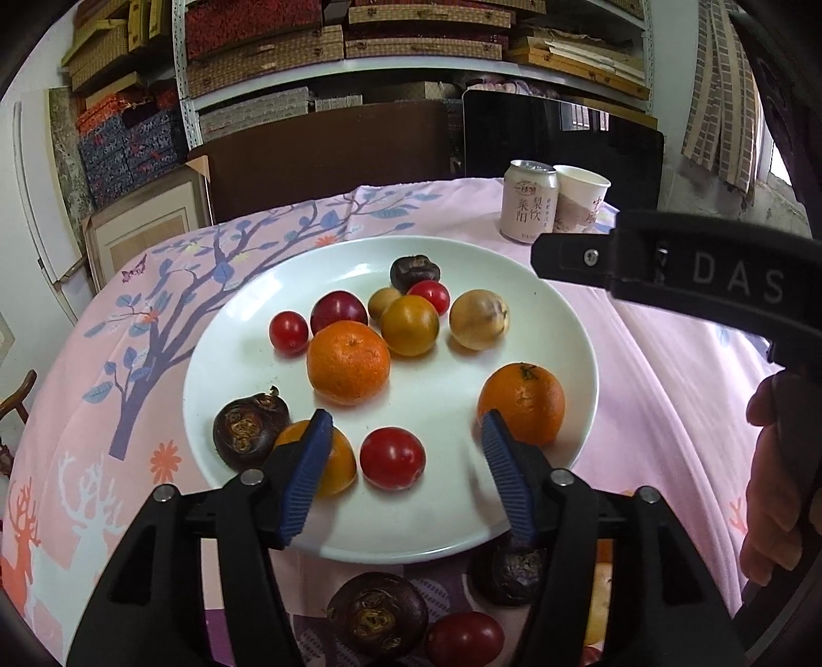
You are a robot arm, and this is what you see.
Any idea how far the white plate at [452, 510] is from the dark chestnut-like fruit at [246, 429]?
10.6 centimetres
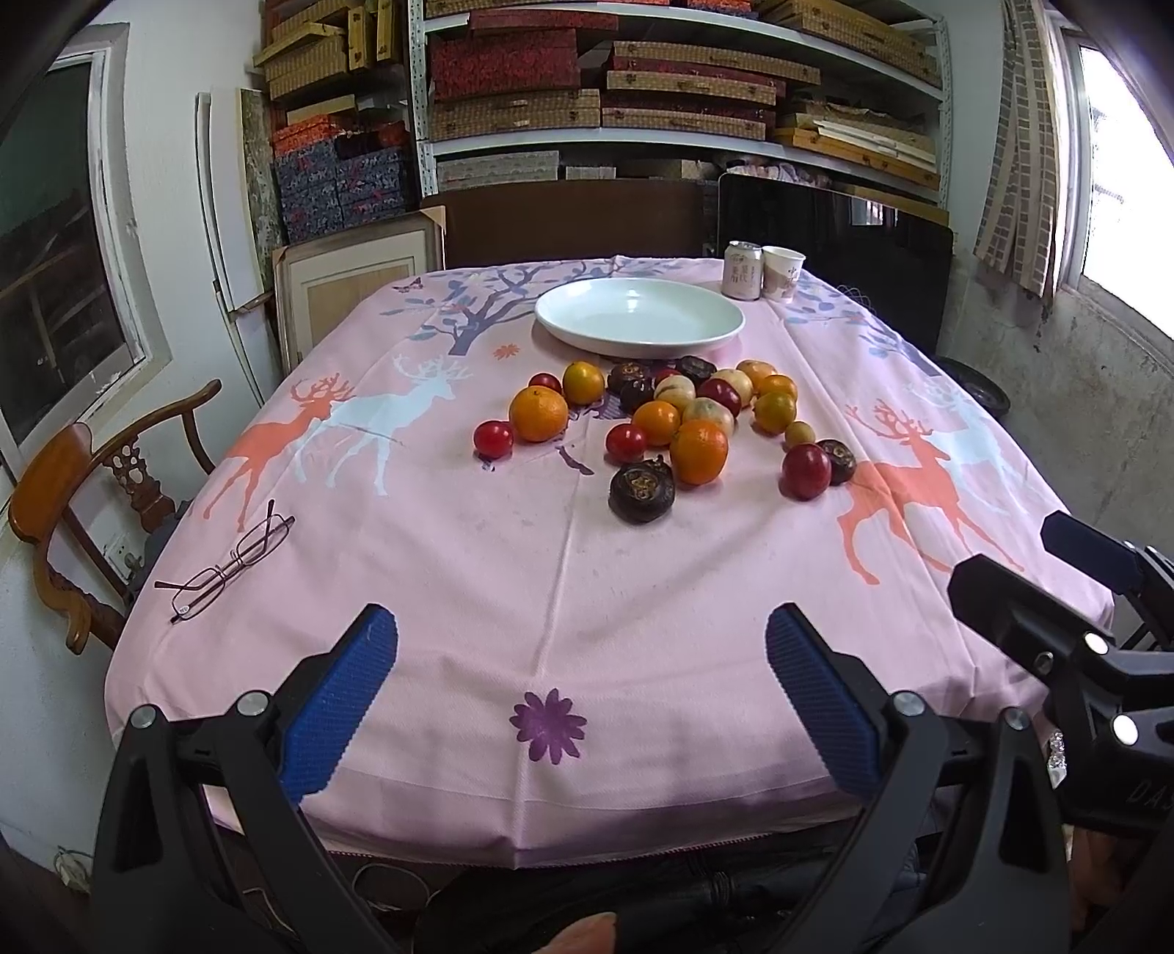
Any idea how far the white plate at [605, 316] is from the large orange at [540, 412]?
27.4 centimetres
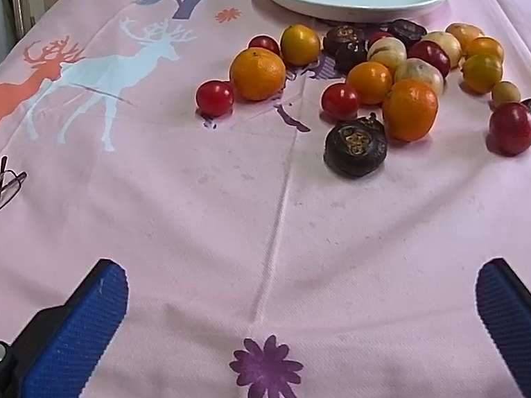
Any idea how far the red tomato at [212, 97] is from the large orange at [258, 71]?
4.3 centimetres
